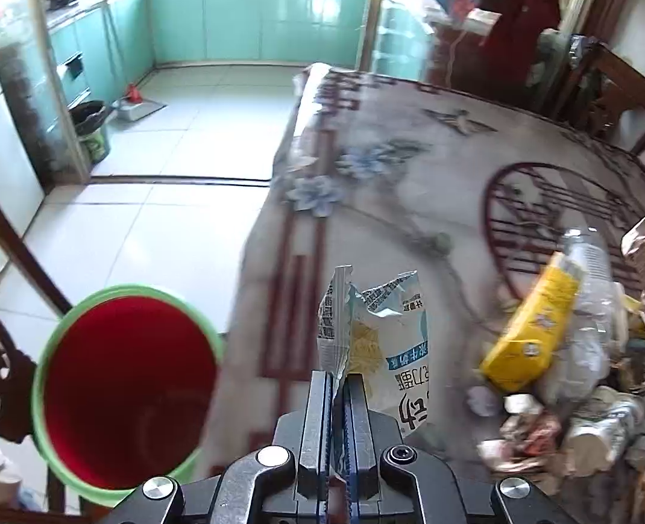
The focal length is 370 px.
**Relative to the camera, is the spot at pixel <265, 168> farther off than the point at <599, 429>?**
yes

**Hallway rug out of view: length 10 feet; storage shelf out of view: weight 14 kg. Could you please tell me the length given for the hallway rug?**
The hallway rug's length is given as 10 feet.

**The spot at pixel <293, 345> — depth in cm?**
28.8cm or so.

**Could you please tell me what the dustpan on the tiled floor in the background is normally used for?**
Collecting swept-up dirt

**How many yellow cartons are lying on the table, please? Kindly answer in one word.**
One

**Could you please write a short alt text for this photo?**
A gripper holds a crumpled wrapper over a cluttered table with a floral covering.

